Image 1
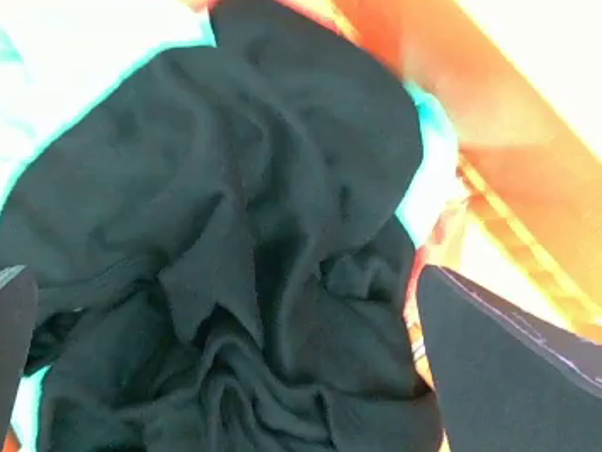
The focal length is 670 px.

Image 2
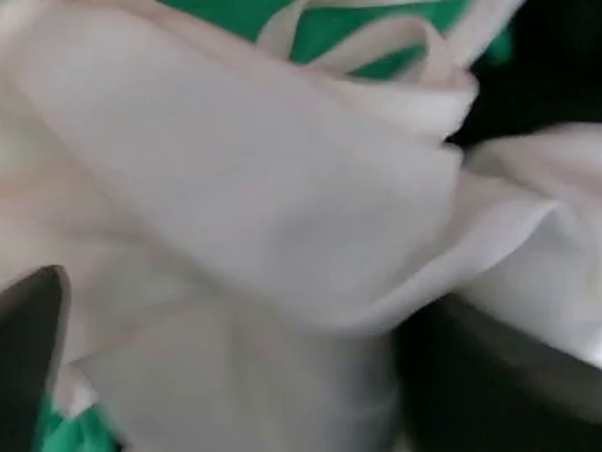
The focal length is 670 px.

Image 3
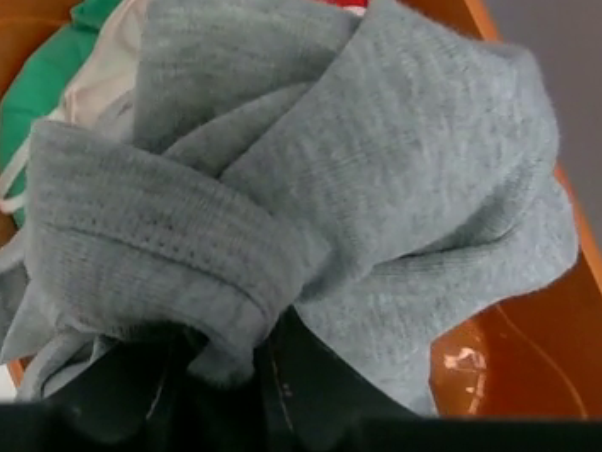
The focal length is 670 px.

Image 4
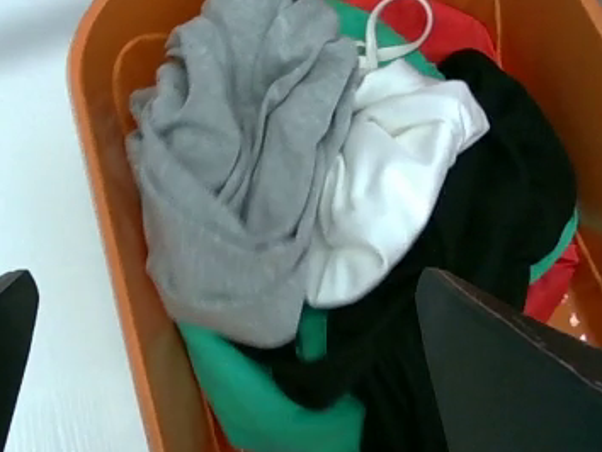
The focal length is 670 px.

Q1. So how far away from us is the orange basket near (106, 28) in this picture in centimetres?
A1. about 37.7 centimeters

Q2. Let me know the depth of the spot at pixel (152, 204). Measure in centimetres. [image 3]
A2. about 10.8 centimeters

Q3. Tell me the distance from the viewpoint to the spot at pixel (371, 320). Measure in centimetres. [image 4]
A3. about 34.1 centimeters

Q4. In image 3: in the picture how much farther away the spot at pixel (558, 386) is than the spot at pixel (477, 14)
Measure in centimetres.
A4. about 6.5 centimeters

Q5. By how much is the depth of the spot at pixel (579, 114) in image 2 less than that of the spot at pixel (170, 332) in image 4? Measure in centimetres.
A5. 23.6 centimeters

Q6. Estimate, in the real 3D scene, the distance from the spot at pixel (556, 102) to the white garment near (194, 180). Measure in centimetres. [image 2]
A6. about 7.2 centimeters

